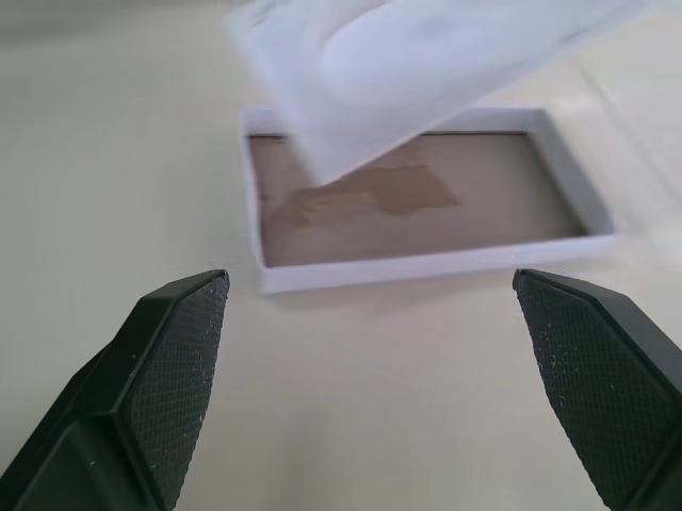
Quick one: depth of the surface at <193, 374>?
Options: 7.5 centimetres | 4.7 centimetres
7.5 centimetres
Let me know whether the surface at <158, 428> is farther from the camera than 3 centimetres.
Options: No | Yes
Yes
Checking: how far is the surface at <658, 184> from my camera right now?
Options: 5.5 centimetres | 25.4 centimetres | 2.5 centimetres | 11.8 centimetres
25.4 centimetres
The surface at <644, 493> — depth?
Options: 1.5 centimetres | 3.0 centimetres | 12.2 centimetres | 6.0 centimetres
6.0 centimetres
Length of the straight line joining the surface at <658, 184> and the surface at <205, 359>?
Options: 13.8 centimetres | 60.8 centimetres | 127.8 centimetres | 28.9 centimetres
28.9 centimetres
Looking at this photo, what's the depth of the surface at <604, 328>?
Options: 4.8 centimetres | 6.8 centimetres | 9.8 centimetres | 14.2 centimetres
6.8 centimetres
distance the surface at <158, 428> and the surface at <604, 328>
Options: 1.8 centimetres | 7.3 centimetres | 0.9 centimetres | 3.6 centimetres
7.3 centimetres
